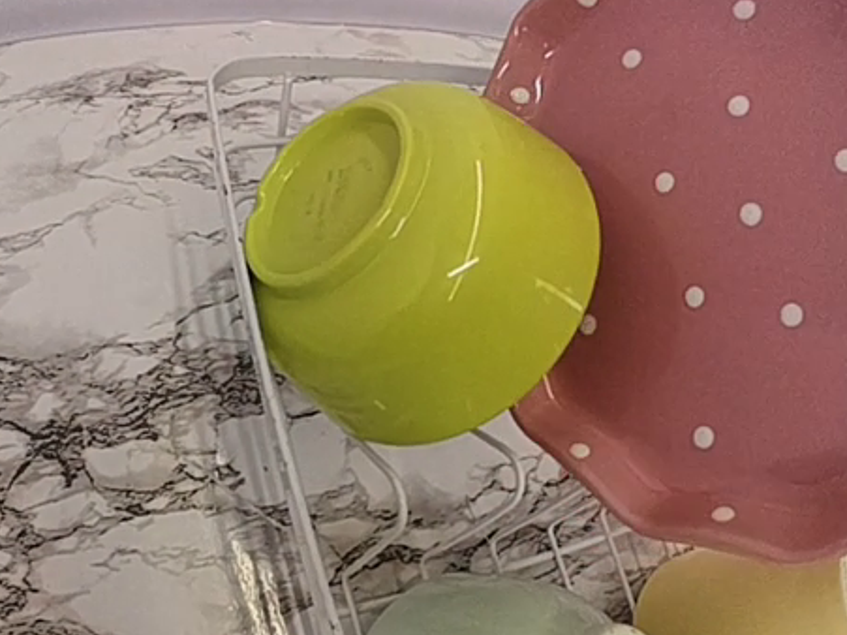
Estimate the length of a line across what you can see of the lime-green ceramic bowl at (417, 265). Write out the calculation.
Physical size ≈ 9.7 cm
Edges: (300, 390), (531, 130)
Size in the image = √((531 − 300)² + (390 − 130)²) = 348 px
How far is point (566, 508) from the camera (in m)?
0.296
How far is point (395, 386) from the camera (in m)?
0.160
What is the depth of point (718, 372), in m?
0.157
